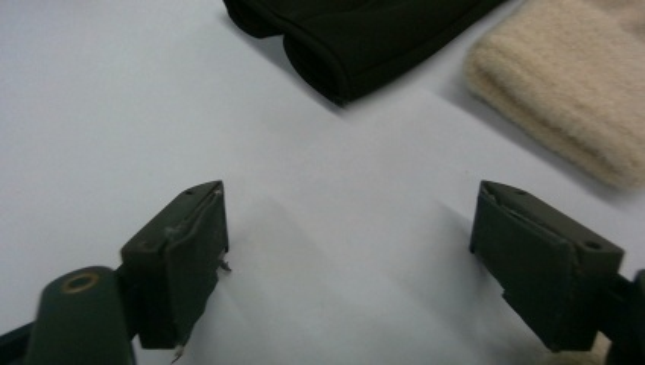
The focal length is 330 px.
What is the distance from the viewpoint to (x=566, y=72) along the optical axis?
10.9 cm

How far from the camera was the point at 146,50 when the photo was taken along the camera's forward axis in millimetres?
148

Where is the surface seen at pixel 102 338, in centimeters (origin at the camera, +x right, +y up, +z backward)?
(-3.1, -2.2, -4.6)

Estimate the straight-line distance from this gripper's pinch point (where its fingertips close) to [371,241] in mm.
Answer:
16

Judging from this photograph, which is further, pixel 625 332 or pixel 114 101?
pixel 114 101

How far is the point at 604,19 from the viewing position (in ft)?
0.39

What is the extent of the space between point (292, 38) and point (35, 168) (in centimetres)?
10.7

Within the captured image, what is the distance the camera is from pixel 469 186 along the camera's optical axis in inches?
4.45

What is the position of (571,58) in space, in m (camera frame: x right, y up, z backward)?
(0.085, 0.042, -0.111)

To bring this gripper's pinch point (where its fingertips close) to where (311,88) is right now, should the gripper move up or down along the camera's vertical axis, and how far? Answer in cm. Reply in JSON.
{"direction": "up", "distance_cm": 4.5}

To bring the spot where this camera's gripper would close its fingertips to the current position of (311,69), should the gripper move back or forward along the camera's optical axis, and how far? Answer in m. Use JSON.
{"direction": "forward", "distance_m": 0.022}

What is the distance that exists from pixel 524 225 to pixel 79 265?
124 mm

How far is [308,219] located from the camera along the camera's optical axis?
10.8 centimetres

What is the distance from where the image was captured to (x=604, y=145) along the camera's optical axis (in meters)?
0.10

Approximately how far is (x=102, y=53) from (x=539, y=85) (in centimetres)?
17.7

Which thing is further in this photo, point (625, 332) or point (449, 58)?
point (449, 58)

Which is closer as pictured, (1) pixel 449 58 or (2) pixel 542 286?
(2) pixel 542 286

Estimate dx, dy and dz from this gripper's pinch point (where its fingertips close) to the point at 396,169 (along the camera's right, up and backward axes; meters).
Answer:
(0.017, 0.011, -0.004)

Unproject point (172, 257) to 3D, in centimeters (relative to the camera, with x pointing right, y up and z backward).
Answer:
(-2.7, -1.4, -6.0)

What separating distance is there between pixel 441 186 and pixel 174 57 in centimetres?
12.5

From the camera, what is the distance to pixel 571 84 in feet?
0.35

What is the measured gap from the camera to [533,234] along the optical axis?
6.6cm

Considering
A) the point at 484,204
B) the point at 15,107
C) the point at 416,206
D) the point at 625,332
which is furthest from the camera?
the point at 15,107

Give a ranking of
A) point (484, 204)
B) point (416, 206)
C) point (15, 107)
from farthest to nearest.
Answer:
point (15, 107)
point (416, 206)
point (484, 204)

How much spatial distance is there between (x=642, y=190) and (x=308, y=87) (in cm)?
12.3

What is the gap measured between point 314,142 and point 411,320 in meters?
0.07

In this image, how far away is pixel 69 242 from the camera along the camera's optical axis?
0.11m
